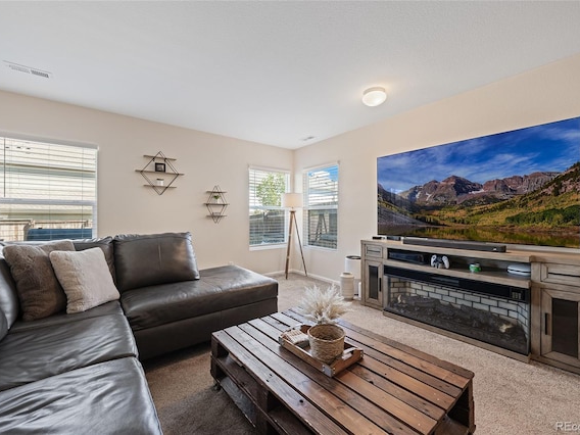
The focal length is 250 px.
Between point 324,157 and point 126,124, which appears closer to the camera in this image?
point 126,124

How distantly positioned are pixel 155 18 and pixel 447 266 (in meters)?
3.18

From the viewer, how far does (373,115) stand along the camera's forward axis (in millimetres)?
3361

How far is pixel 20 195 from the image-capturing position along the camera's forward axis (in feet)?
9.40

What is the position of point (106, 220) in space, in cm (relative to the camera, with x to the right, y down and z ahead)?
(-233, 3, 328)

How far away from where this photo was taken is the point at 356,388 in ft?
3.66

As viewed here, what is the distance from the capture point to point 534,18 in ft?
5.60

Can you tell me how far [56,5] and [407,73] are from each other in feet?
8.91

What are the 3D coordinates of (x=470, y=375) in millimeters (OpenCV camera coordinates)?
(862, 753, 1190)

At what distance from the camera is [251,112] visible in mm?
3310

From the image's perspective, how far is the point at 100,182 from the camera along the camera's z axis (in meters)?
3.25

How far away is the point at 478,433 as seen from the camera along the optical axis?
52.9 inches

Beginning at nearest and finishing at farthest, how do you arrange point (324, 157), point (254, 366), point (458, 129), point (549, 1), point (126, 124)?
point (254, 366), point (549, 1), point (458, 129), point (126, 124), point (324, 157)

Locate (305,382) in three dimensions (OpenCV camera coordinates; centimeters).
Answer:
(7, 76, 117)

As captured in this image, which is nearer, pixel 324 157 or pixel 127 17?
pixel 127 17

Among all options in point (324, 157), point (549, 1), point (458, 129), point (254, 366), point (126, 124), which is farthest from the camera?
point (324, 157)

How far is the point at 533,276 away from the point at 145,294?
319 centimetres

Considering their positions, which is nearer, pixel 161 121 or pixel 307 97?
pixel 307 97

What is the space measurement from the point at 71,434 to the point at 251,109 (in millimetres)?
3170

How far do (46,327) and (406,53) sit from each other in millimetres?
3244

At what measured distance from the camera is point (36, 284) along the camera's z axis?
1.76m

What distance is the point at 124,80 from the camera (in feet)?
8.36

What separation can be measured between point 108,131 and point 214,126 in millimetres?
1334
